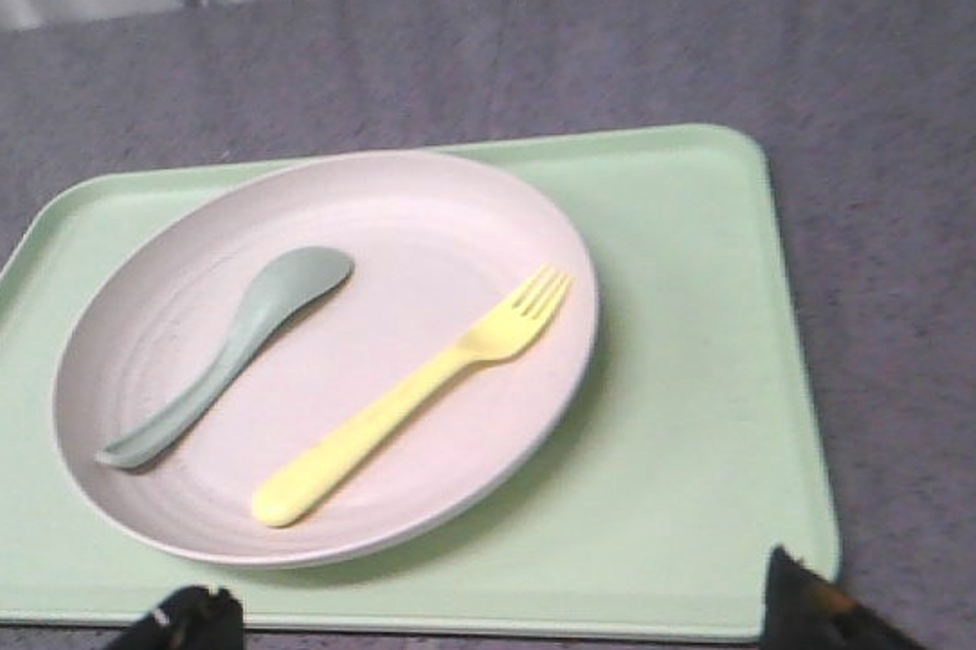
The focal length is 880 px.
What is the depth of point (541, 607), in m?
0.296
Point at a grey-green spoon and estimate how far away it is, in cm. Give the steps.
Pixel: (305, 272)
Edge pixels: (107, 463), (330, 248)
Apparent span = √((330 − 107)² + (463 − 248)²) = 310 px
Physical span ≈ 14.1 cm
Distance = focal length × physical span ÷ apparent span = 880 × 14.1 ÷ 310 = 40.0 cm
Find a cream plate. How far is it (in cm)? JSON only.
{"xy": [440, 231], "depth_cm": 42.7}
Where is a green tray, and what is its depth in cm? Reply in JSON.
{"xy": [681, 467], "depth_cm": 32.2}
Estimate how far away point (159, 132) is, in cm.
54.9
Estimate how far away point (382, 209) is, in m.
0.435
